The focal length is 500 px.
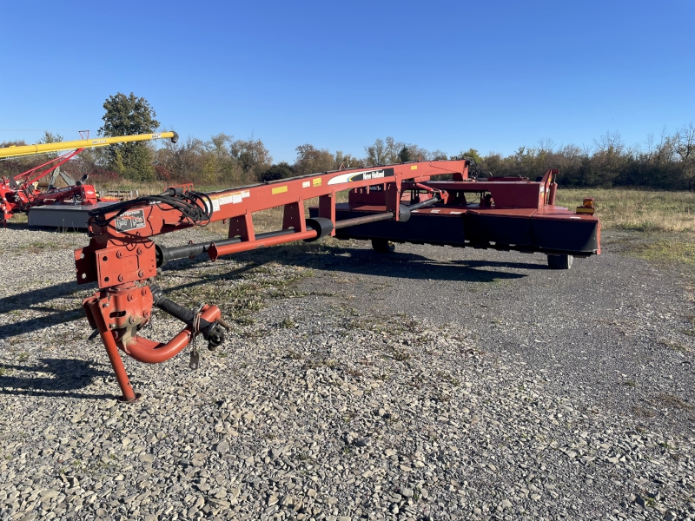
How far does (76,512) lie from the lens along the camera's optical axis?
2.45 m

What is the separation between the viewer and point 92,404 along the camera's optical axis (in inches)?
139

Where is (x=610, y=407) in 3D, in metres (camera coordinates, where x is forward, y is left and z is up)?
(3.52, -1.86, -1.04)

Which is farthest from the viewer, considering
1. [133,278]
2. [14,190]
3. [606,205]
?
[606,205]

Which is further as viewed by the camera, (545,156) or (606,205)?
(545,156)

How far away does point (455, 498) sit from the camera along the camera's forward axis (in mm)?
2562

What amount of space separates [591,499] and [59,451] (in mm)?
3012

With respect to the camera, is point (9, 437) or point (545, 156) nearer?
point (9, 437)

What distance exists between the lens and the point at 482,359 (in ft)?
14.4

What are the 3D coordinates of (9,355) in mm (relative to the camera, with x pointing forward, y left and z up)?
(4383, 2978, -839)

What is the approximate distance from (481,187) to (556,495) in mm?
6165

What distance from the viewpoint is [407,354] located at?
14.7ft

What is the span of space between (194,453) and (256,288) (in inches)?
160

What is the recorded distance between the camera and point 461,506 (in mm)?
2504

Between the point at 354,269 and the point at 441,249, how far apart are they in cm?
259

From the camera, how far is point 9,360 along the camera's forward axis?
4.27 metres

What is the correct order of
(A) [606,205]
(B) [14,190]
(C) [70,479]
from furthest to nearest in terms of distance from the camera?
(A) [606,205], (B) [14,190], (C) [70,479]

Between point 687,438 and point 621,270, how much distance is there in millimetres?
5754

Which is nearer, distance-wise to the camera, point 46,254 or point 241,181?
point 46,254

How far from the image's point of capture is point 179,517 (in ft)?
7.97

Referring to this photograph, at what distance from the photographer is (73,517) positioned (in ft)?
7.92

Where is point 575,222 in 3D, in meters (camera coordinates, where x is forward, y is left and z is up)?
(6.99, -3.21, 0.53)

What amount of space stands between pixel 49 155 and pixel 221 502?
35003mm
